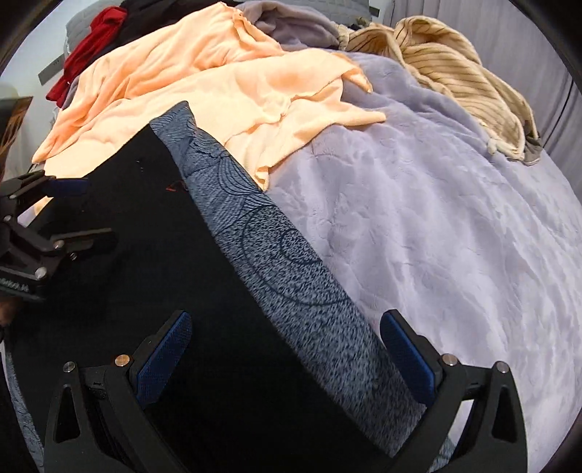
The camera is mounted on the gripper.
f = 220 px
1. Judge whether point [337, 291] lies more than 0.21 m away from the camera.
(A) Yes
(B) No
(B)
2. What distance is point [174, 381] from the camera at?
(A) 0.11 m
(B) 0.17 m
(C) 0.04 m
(D) 0.07 m
(A)
3. Is point [321, 434] more than 0.06 m from where the picture was taken?
(A) Yes
(B) No
(A)
4. Depth of point [256, 214] from the viewer?
(A) 0.08 m
(B) 0.15 m
(C) 0.31 m
(B)
5. Which has more distance from the camera: point [278, 270] or point [110, 191]?
(A) point [110, 191]
(B) point [278, 270]
(A)
6. I want to know how far point [271, 277] is from the camera.
(A) 0.24 m
(B) 0.13 m
(B)
7. Point [321, 434] is how far from point [174, 381]?
(A) 0.09 m
(B) 0.16 m
(A)
